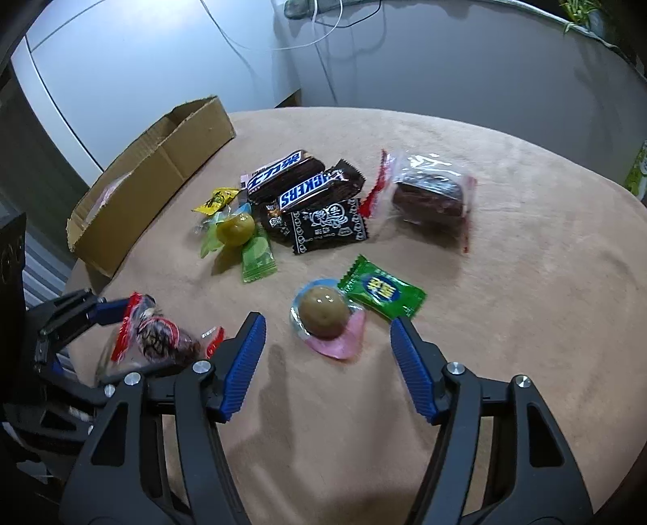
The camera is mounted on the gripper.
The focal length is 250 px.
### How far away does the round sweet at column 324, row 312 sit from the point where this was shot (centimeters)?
I'd say 12.6 cm.

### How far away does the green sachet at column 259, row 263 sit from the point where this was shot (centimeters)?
I'd say 16.4 cm.

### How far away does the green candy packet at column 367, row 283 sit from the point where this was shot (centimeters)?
I'd say 13.8 cm.

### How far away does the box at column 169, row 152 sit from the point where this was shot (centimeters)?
I'd say 21.6 cm.

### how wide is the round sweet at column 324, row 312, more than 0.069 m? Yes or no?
No

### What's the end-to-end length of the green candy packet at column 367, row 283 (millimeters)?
I'd say 45 mm.

